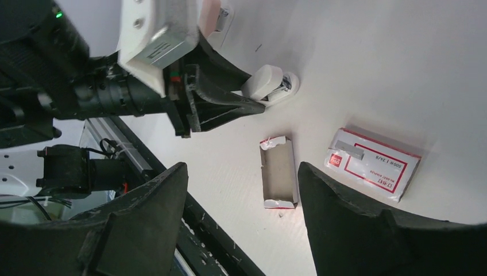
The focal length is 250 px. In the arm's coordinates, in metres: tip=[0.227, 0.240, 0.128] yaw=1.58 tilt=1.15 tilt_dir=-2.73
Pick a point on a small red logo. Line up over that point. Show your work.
Small red logo: pixel (335, 159)
Spot straight below the gripper: (327, 165)
Offset right in the picture ≈ 0.014 m
Offset up in the picture ≈ 0.006 m
Picture right, in the arm's axes = (cos(yaw), sin(yaw)) = (cos(1.58), sin(1.58)) = (-0.009, 1.000)
Picture up, in the arm's axes = (-sin(yaw), cos(yaw)) = (-1.000, -0.009)
Move = offset right * picture right + offset up * picture up = 0.014 * (-0.009, 1.000) + 0.006 * (-1.000, -0.009) = (-0.006, 0.014) m
New position = tip + move = (0.227, 0.240) + (-0.006, 0.014) = (0.221, 0.254) m
Length of the move = sqrt((-0.006)^2 + 0.014^2) = 0.015 m
Lined up to begin with (within 0.02 m)? 0.015 < 0.02, so yes
